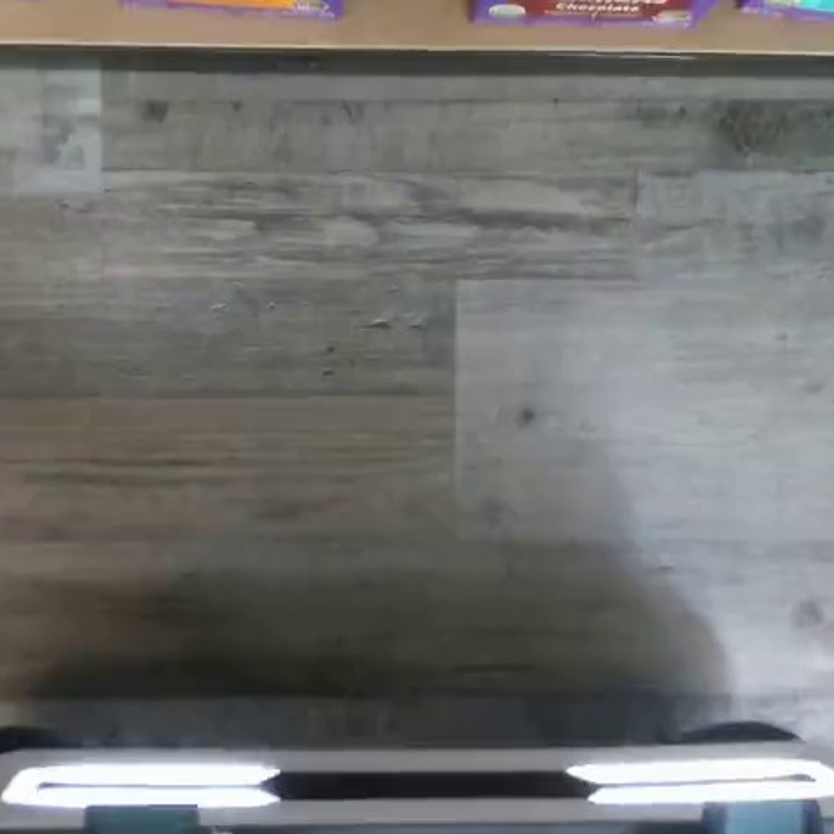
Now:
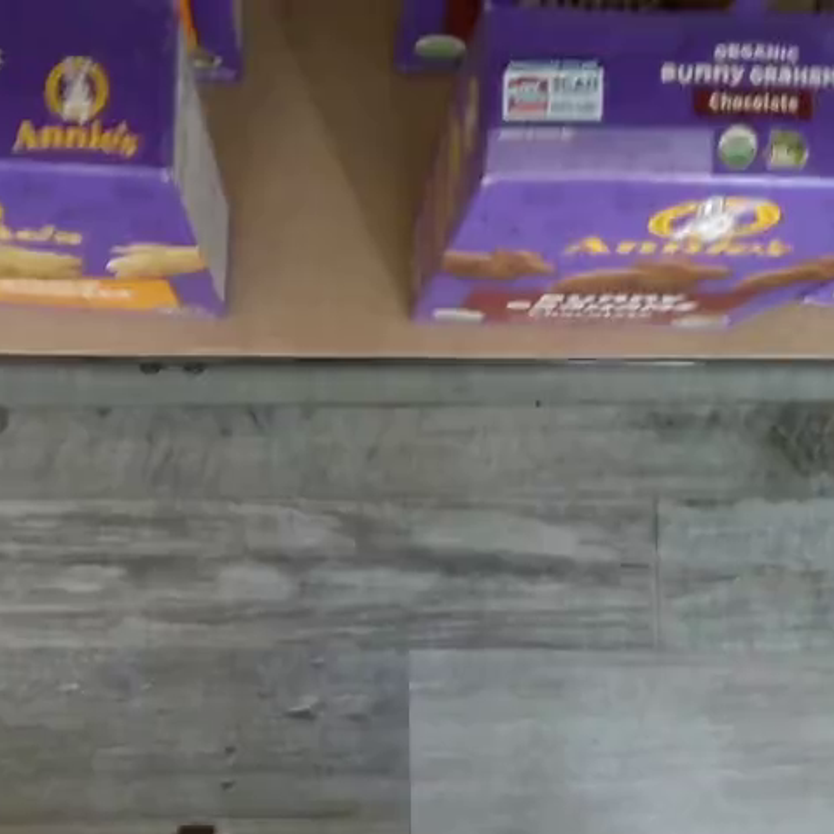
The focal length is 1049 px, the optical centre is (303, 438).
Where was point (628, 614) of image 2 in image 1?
[613, 254]
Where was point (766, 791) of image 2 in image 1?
[704, 377]
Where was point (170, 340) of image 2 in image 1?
[299, 35]
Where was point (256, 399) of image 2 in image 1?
[348, 97]
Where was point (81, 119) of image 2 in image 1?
out of view
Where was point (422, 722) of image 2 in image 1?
[465, 331]
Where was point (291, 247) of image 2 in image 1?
out of view
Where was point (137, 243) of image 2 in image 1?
out of view
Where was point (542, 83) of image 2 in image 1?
out of view
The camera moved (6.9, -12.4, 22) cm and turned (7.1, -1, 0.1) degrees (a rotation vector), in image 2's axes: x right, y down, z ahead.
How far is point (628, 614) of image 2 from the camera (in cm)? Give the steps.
Match in image 1: (613, 254)
Lens distortion: small
With the camera's turn undone = (613, 254) rotated by (-7.1, 1, -0.1) degrees = (628, 385)
Parallax in y = 385 - 614 = -229 px
Pixels from centre = 385 - 438 = -53 px
Depth = (focal length · move down - pixels from centre · move ahead) / parallax = (1049 · (-12.4) - (-53) · 22) / (-229) = (-13007.6 - (-1166)) / (-229) = -11841.6 / (-229) = 51.7 cm
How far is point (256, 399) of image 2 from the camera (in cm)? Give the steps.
Match in image 1: (348, 97)
Lens distortion: small
With the camera's turn undone = (348, 97) rotated by (-7.1, 1, -0.1) degrees = (364, 236)
Parallax in y = 236 - 399 = -163 px
Pixels from centre = 236 - 438 = -202 px
Depth = (focal length · move down - pixels from centre · move ahead) / parallax = (1049 · (-12.4) - (-202) · 22) / (-163) = (-13007.6 - (-4444)) / (-163) = -8563.6 / (-163) = 52.5 cm
